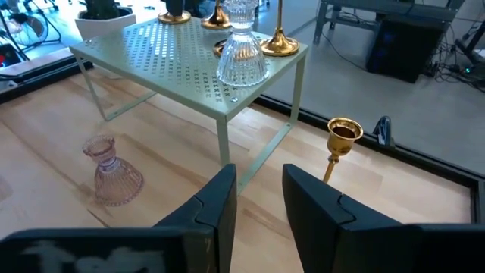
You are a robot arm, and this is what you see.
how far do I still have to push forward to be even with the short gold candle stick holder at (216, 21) 37.1 centimetres.
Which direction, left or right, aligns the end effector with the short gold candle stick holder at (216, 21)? Left.
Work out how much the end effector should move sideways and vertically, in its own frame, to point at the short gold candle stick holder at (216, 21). Left 5.5 centimetres, up 9.0 centimetres.
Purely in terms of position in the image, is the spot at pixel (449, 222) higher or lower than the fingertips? Lower.
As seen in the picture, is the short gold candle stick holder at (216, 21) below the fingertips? No.
